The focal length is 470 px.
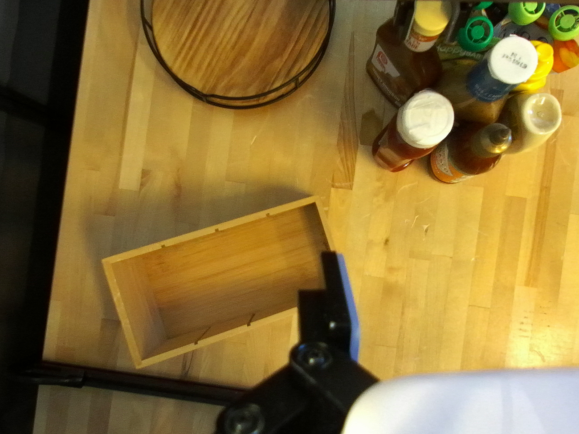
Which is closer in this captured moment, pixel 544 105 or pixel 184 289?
pixel 544 105

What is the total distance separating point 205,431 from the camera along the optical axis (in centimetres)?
60.7

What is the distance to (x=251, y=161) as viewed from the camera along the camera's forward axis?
62.3cm

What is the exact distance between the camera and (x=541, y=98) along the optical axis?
48.4 centimetres

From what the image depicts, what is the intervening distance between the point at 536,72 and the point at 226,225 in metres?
0.36

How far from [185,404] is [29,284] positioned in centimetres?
39.6

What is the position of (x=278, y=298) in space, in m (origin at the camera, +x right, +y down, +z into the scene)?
(-0.015, 0.107, 0.607)

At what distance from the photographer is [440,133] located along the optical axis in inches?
18.56

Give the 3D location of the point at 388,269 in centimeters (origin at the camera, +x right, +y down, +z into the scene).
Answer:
(13.0, 6.9, 61.3)

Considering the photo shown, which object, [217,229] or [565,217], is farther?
[565,217]

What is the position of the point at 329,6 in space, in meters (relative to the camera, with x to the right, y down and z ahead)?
(0.051, -0.267, 0.603)

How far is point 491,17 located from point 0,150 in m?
0.69

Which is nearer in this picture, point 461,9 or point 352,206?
point 461,9

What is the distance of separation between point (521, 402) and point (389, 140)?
46.8 cm

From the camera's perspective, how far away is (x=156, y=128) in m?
0.63

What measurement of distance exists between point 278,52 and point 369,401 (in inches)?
22.80

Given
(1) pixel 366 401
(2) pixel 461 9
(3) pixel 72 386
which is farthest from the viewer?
(3) pixel 72 386

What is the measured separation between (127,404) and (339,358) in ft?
1.96

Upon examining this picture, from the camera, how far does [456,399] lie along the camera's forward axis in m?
0.07

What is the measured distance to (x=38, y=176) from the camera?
0.81 metres

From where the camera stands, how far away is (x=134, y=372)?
2.016 feet

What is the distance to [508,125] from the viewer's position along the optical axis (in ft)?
1.66

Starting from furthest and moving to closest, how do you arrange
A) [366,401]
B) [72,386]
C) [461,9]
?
[72,386], [461,9], [366,401]
